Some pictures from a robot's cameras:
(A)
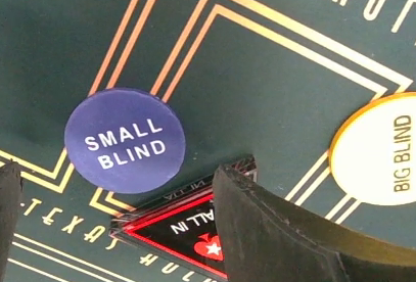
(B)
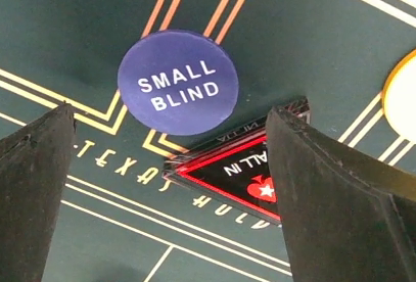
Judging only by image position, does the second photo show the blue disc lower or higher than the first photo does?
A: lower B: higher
B
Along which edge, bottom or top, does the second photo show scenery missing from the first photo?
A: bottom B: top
A
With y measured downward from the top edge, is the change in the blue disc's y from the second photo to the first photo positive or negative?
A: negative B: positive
B
